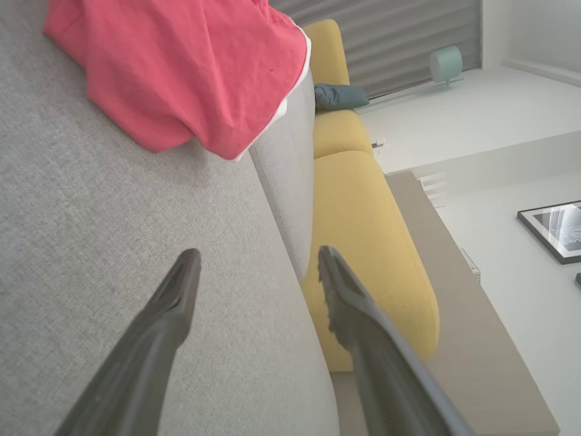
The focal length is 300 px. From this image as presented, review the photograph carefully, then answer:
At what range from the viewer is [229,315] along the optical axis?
10.01 inches

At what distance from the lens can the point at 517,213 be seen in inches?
70.68

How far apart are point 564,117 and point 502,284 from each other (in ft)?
4.53

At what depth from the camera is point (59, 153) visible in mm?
133

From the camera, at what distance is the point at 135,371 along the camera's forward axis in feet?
0.19

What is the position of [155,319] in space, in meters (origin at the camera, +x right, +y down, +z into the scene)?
(-0.034, 0.026, 0.070)

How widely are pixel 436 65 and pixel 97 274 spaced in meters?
3.62

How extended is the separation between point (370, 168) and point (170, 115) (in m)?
1.42

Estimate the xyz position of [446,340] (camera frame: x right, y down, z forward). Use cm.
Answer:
(50.8, 40.2, 99.5)

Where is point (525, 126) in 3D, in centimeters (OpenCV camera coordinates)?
(153.3, -59.7, 207.6)

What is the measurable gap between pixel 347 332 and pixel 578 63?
369.9 cm

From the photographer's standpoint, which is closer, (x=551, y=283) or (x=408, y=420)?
(x=408, y=420)

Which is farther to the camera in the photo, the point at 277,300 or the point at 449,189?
the point at 449,189

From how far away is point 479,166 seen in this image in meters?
1.98

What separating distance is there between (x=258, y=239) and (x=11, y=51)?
0.913 ft

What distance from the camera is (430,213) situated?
5.216ft

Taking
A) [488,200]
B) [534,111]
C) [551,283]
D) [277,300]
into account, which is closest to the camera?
[277,300]

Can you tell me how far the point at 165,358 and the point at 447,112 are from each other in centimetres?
305.9

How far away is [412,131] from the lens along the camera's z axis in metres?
2.52

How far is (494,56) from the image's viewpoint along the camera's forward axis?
10.957 ft

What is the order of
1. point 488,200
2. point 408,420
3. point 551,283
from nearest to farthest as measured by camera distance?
1. point 408,420
2. point 551,283
3. point 488,200

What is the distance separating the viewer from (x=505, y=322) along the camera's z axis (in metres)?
1.28

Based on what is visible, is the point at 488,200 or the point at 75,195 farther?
the point at 488,200
